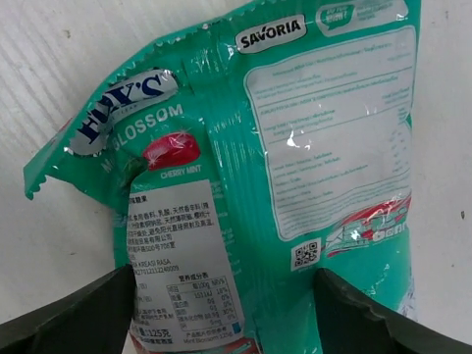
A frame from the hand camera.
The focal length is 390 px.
[request] Can you tell me the distance from the gripper's fingers to the chip bag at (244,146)?
a) 447 mm b) 113 mm c) 57 mm d) 225 mm
[reply] c
